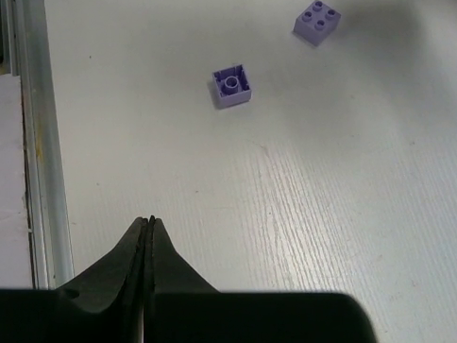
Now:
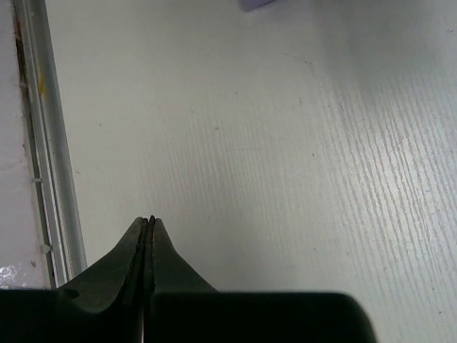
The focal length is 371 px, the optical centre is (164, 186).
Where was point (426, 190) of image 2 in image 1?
[347, 239]
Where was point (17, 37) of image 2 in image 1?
[22, 108]
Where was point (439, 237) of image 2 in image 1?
[358, 273]
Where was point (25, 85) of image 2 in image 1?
[24, 148]
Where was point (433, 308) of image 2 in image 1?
hidden
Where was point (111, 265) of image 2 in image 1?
on the gripper
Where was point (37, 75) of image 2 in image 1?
[39, 139]
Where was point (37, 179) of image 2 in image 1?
[30, 230]
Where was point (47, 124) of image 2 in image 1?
[46, 181]
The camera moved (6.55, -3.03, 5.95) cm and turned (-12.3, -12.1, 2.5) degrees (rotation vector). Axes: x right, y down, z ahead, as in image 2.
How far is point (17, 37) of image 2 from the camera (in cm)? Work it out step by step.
Same point in image 1: (22, 108)
Lens distortion: small
With the camera's turn undone = (22, 108) rotated by (12.3, 12.1, -2.5) degrees = (95, 32)
Parallax in x = 95 − 17 = 78 px
Pixels from centre = 95 − 164 = -69 px
Depth = (focal length × move right − pixels from centre × move ahead) / parallax = (371 × 6.55 − (-69) × 5.95) / 78 = (2430.05 − (-410.55)) / 78 = 2840.6 / 78 = 36.4 cm
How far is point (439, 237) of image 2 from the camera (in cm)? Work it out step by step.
Same point in image 1: (358, 273)
Lens distortion: small
With the camera's turn undone = (358, 273) rotated by (12.3, 12.1, -2.5) degrees = (467, 187)
Parallax in y = 187 − 237 = -50 px
Pixels from centre = 187 − 186 = 1 px
Depth = (focal length × move down − pixels from centre × move ahead) / parallax = (371 × (-3.03) − 1 × 5.95) / (-50) = (-1124.13 − 5.95) / (-50) = -1130.08 / (-50) = 22.6 cm
